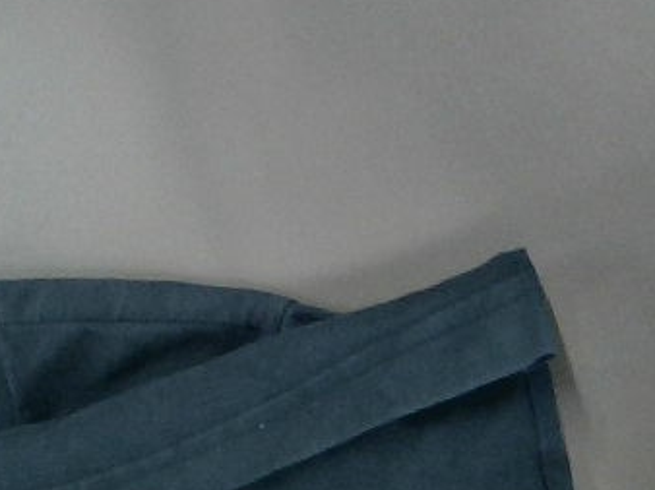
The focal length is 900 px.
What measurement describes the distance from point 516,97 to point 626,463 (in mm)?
108

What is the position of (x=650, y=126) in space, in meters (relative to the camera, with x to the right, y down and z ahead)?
(0.087, -0.032, 0.246)

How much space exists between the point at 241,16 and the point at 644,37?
0.126m

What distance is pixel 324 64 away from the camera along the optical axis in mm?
286

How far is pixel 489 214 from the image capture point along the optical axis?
26.7 centimetres

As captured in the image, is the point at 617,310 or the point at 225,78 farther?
the point at 225,78

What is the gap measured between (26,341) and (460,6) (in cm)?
20.6

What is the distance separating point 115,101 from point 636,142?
0.586 ft

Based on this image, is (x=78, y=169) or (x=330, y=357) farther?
(x=78, y=169)

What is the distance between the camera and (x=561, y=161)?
0.843ft

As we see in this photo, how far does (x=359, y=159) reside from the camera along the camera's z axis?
28.3 centimetres

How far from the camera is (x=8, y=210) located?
351 millimetres

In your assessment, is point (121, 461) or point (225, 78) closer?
point (225, 78)

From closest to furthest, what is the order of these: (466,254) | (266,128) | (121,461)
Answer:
(466,254) < (266,128) < (121,461)

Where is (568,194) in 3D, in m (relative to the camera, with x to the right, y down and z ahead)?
(0.068, -0.014, 0.256)

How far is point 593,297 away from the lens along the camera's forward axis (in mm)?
256

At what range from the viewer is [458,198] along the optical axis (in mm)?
271

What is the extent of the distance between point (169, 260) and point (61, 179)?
58 mm

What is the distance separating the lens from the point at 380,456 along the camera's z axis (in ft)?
0.930

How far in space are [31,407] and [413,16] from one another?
0.208 metres

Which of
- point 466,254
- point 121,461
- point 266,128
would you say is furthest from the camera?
point 121,461

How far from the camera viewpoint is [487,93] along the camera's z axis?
0.868 ft

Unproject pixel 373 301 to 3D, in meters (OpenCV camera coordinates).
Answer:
(0.014, 0.018, 0.285)
